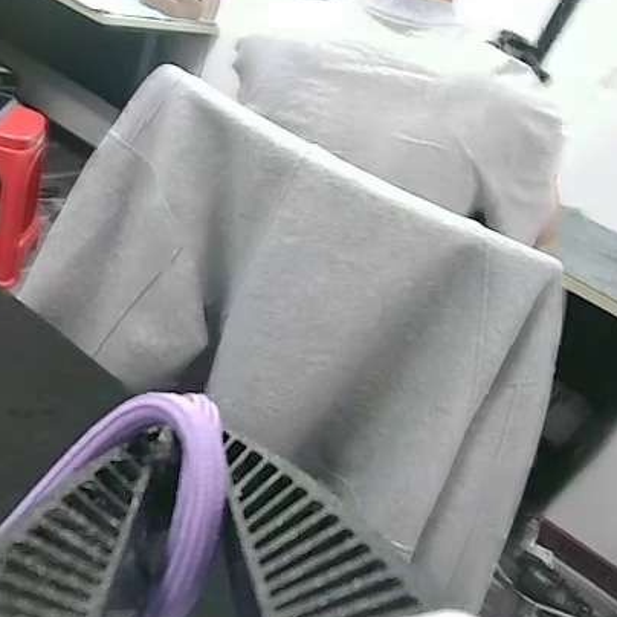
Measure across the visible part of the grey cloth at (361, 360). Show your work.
True size ~ 57.5 cm
Opposite edges: (65, 210), (535, 448)
Apparent size = sqrt((535 - 65)**2 + (448 - 210)**2) = 527 px
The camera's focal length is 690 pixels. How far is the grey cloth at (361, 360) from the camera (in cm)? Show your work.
Distance = focal length * true size / apparent size = 690 * 57.5 / 527 = 75.3 cm
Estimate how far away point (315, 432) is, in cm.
77.4
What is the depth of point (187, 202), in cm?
75.7
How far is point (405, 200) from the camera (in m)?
0.64
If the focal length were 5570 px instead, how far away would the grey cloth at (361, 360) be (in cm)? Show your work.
Distance = focal length * true size / apparent size = 5570 * 57.5 / 527 = 607.7 cm
